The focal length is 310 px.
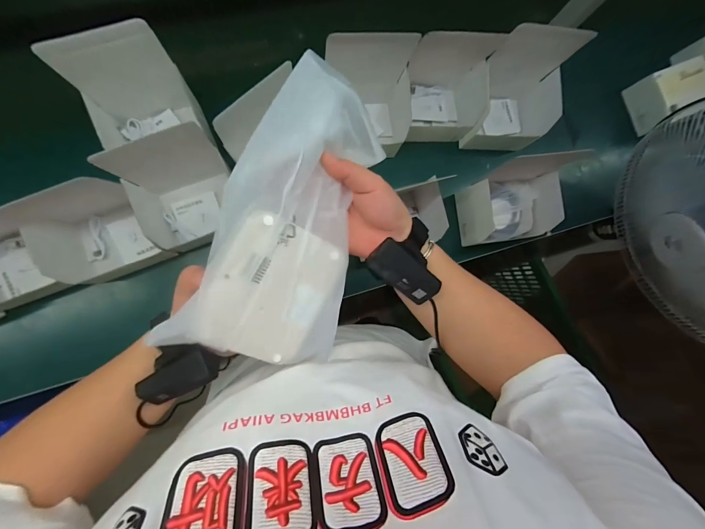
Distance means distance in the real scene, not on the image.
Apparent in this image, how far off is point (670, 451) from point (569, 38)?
1307mm

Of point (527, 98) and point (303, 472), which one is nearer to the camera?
point (303, 472)

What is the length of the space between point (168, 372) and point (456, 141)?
66.2 cm

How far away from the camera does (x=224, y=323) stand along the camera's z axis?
27.1 cm

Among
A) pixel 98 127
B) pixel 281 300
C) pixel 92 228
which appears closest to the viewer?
pixel 281 300

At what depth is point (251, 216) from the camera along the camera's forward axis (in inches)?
10.25

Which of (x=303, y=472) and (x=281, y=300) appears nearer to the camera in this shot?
(x=303, y=472)

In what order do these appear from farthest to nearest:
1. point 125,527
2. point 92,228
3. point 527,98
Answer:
point 527,98
point 92,228
point 125,527

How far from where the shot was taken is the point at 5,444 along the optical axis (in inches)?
10.15

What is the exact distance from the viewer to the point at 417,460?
19.4 cm

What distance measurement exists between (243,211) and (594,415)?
34.2 cm

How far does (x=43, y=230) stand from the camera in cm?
47.4

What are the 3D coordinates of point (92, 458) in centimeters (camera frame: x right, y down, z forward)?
(-23.5, 17.6, 28.0)

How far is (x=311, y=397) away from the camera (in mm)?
247

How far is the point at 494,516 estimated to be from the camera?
0.168 metres

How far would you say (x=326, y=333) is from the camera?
12.05 inches

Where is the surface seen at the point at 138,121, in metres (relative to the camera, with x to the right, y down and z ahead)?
(-0.392, -0.260, 0.565)

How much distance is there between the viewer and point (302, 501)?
0.595 ft

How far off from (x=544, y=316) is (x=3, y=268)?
1.427 meters

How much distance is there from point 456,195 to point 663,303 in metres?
0.483

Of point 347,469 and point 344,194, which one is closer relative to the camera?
point 347,469

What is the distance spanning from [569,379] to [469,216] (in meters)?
0.389

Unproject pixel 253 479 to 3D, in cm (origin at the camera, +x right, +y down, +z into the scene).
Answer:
(-6.0, 13.1, 18.8)
